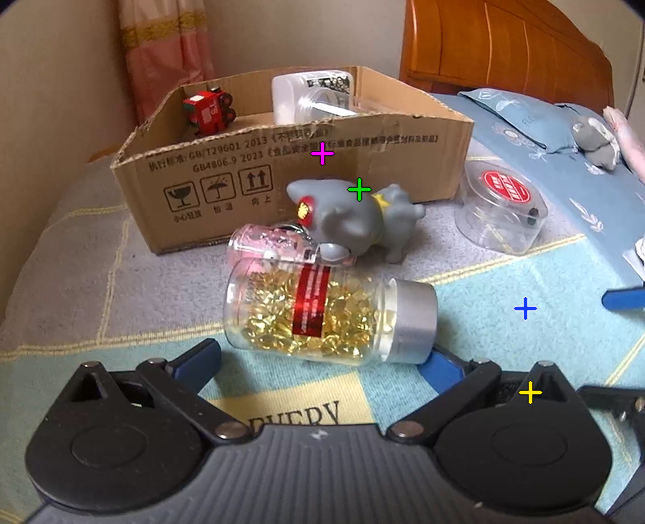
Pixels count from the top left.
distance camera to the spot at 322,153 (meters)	0.175
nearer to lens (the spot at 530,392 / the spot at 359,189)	spot at 530,392
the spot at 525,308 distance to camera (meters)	0.169
